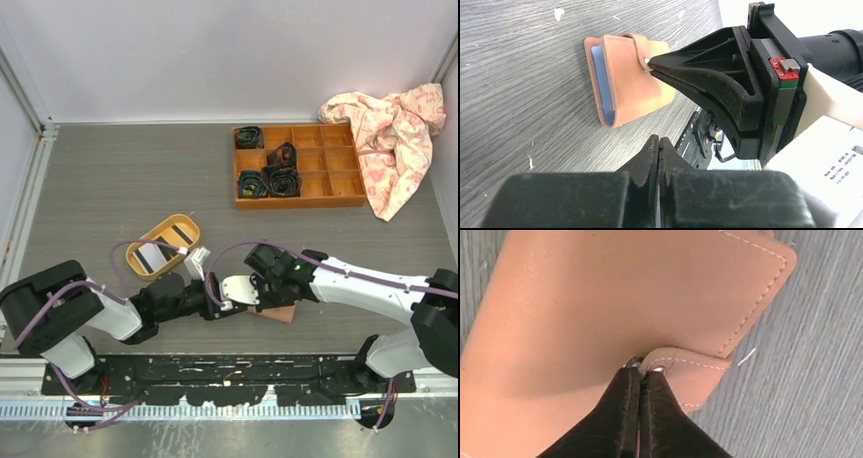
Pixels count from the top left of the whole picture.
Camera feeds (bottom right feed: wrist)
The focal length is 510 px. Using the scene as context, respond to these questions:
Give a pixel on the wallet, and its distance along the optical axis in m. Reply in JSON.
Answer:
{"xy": [625, 294], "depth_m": 0.134}

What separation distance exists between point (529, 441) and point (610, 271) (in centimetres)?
6.3

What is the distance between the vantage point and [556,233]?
0.398 ft

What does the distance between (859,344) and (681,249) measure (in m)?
0.11

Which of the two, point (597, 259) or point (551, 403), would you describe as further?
point (551, 403)

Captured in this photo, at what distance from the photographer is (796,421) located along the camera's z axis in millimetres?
225

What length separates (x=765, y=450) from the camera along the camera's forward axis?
9.14 inches

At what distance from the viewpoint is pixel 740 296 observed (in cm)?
14.1

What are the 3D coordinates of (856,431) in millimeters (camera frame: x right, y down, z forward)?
(91, 41, 240)

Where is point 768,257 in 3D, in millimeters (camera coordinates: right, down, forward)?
(29, -23, 135)

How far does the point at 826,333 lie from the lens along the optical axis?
0.640ft

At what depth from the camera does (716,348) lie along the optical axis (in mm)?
150

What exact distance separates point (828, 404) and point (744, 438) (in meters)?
0.04

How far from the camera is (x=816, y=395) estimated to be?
0.22 meters

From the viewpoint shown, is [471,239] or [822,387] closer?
[471,239]

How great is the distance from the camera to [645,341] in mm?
144

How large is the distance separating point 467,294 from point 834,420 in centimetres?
16.6
